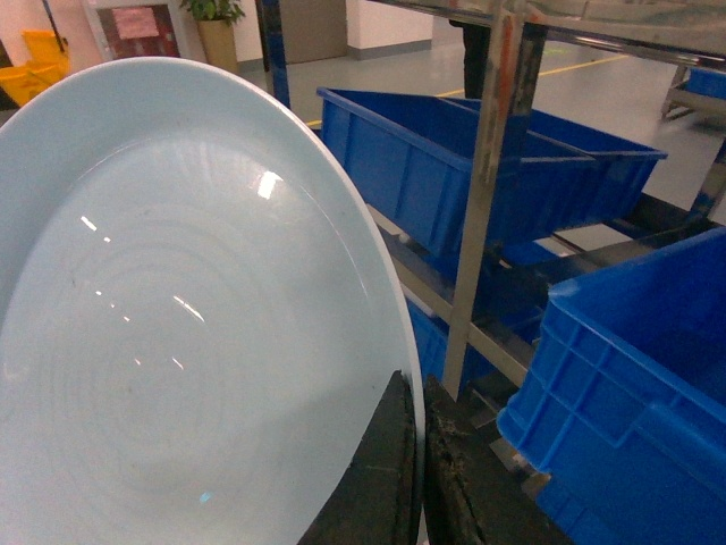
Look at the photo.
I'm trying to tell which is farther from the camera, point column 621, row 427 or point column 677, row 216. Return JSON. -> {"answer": "point column 677, row 216"}
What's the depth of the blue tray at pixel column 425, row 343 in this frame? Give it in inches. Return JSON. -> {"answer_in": 40.4}
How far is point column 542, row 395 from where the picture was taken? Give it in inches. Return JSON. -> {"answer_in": 15.8}
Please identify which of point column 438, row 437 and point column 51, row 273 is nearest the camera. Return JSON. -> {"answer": "point column 438, row 437"}
